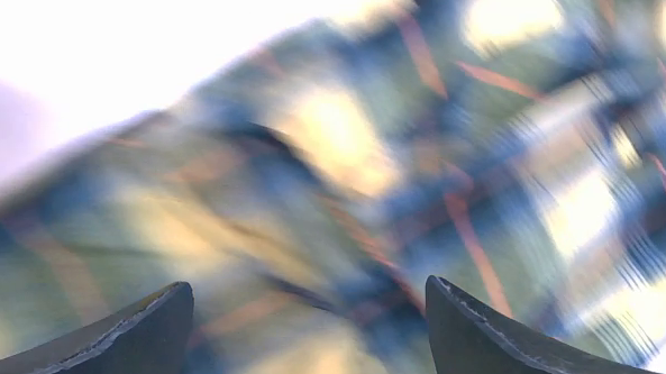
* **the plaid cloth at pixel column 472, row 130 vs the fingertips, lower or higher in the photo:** higher
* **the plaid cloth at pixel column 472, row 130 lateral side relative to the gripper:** right
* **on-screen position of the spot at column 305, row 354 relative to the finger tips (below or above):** below
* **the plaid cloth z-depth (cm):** 23.1
